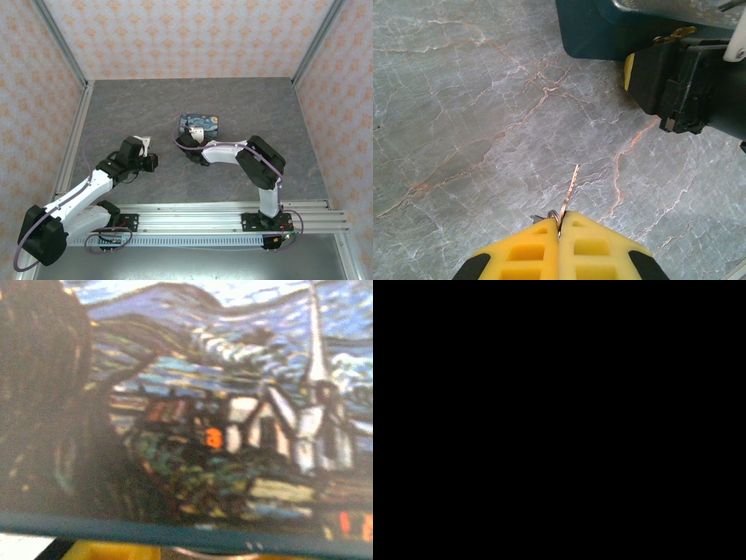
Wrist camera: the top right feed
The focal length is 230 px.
Operator: Tell me the distance from the camera to the small brass fitting at x=674, y=36.
Robot: 183 mm.
Operator: Camera-wise, pixel x=417, y=217 or the blue-and-yellow painted box at x=596, y=32, which is closer?
Robot: Pixel x=417, y=217.
Operator: Need depth of pixel x=544, y=207 from the camera.
Robot: 187 mm.
Operator: Are the camera and pixel x=710, y=267 more than 180 mm apart? (yes/no)
Robot: Yes.
Operator: Which has the larger depth value, pixel x=559, y=29 or pixel x=458, y=160?
Robot: Pixel x=559, y=29.
